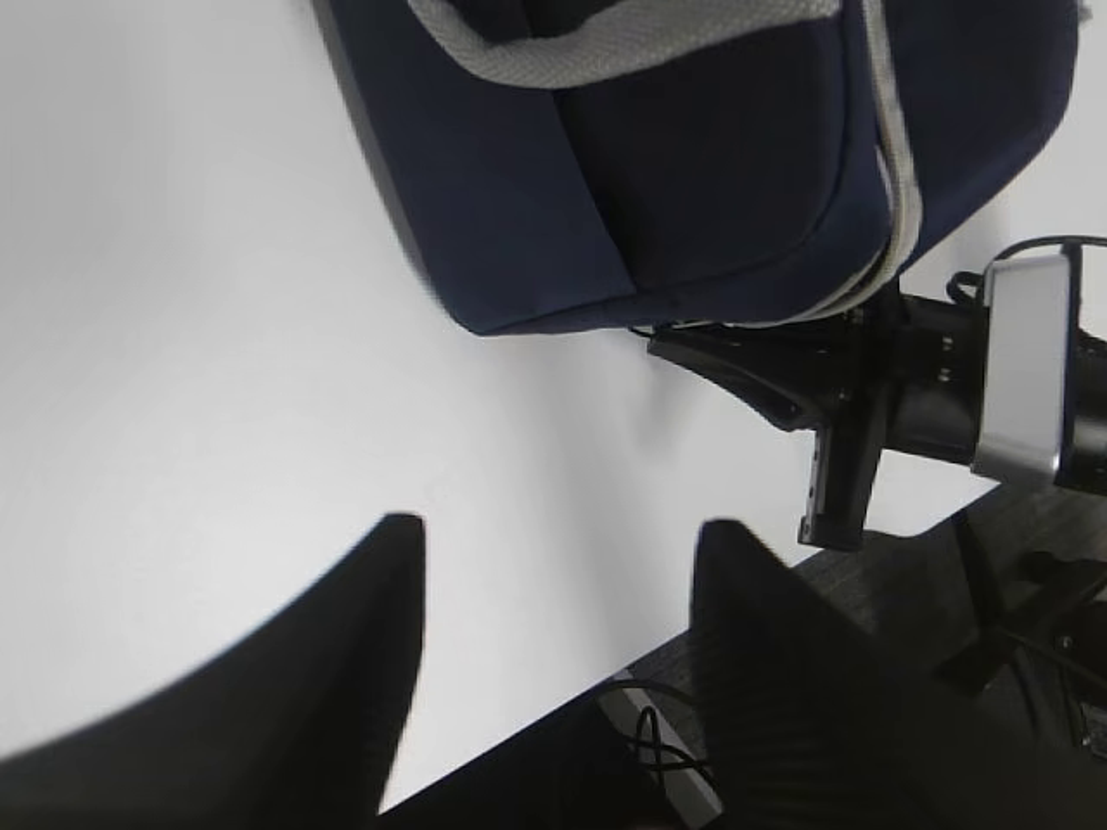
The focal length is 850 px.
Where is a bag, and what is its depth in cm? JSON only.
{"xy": [606, 163], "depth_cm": 22.9}
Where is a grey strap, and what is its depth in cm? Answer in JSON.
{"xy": [635, 35], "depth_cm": 19.3}
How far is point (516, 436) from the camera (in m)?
0.385
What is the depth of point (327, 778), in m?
0.072
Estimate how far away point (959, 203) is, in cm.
25.4
